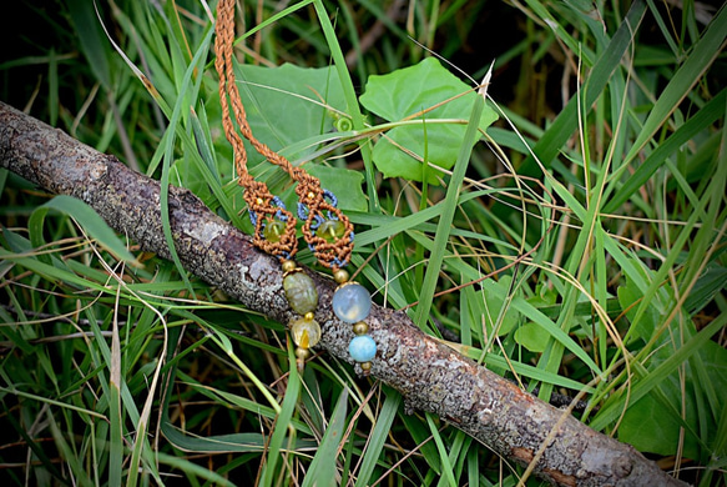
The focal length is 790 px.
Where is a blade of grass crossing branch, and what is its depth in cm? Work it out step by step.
Pixel: (170, 146)
Edges: (187, 289), (210, 29)
Size in pixels = √((210 - 187)² + (289 - 29)²) = 261 px
Physical size ≈ 7.5 cm
Distance = focal length × physical size / size in pixels = 790 × 7.5 / 261 = 22.7 cm
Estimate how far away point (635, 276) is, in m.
0.23
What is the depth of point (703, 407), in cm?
22.1
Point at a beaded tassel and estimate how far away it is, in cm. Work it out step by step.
Pixel: (302, 307)
Edges: (293, 261), (302, 371)
Size in pixels = √((302 - 293)² + (371 - 261)²) = 110 px
Physical size ≈ 3.0 cm
Distance = focal length × physical size / size in pixels = 790 × 3.0 / 110 = 21.5 cm
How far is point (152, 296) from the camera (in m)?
0.23
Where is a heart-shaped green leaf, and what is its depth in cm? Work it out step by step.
Pixel: (430, 125)
Edges: (404, 177), (437, 60)
Size in pixels = √((437 - 404)² + (177 - 60)²) = 122 px
Physical size ≈ 3.8 cm
Distance = focal length × physical size / size in pixels = 790 × 3.8 / 122 = 24.6 cm
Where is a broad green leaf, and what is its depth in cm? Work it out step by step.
Pixel: (297, 124)
Edges: (266, 68), (347, 209)
Size in pixels = √((347 - 266)² + (209 - 68)²) = 163 px
Physical size ≈ 5.3 cm
Distance = focal length × physical size / size in pixels = 790 × 5.3 / 163 = 25.7 cm
